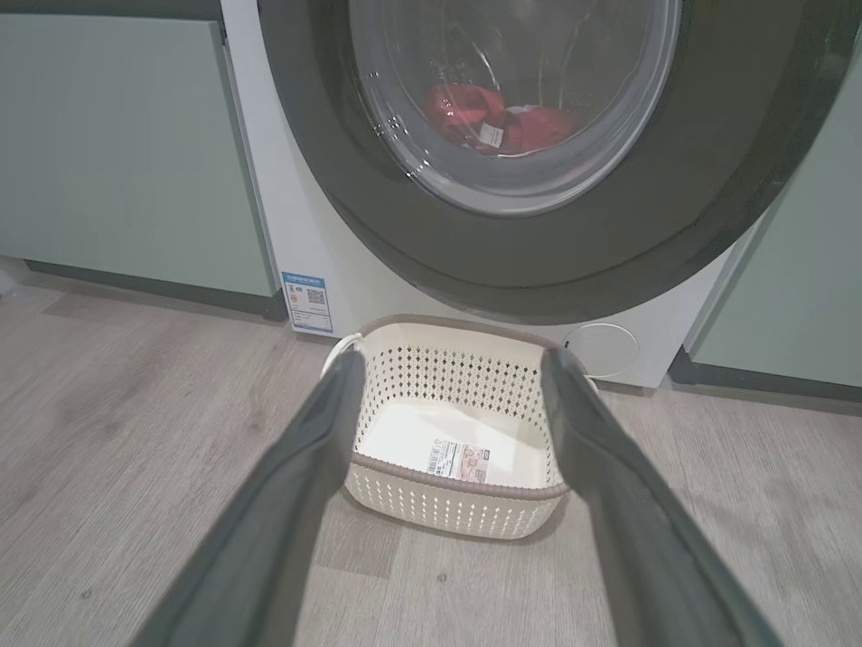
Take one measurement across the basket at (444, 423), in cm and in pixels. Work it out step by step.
True size ≈ 27.7 cm
Edge pixels: (432, 318), (458, 533)
Apparent size = √((458 - 432)² + (533 - 318)²) = 217 px
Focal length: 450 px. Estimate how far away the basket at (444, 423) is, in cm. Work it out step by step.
Distance = focal length × true size / apparent size = 450 × 27.7 / 217 = 57.4 cm
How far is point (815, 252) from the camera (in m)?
0.550
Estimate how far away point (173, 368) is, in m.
0.732
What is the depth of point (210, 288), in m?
0.779
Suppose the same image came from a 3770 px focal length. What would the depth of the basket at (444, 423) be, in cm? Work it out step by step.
Distance = focal length × true size / apparent size = 3770 × 27.7 / 217 = 481.2 cm
